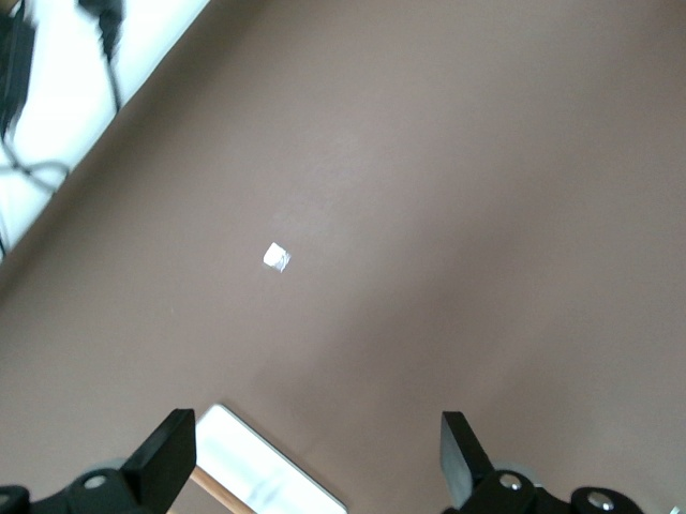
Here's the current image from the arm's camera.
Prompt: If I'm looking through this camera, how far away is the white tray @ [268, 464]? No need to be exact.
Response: ~23 inches.

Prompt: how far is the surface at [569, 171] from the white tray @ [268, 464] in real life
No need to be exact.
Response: ~22 inches.

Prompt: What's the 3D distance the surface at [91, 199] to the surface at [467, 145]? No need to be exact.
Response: ~20 inches.

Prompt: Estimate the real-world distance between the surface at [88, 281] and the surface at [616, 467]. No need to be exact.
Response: ~30 inches.

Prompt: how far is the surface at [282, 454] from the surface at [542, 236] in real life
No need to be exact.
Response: ~18 inches.

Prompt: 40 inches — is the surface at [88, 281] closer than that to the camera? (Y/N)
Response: Y.

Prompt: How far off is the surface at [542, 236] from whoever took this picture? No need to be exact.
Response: ~21 inches.

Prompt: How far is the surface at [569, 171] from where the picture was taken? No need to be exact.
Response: ~21 inches.

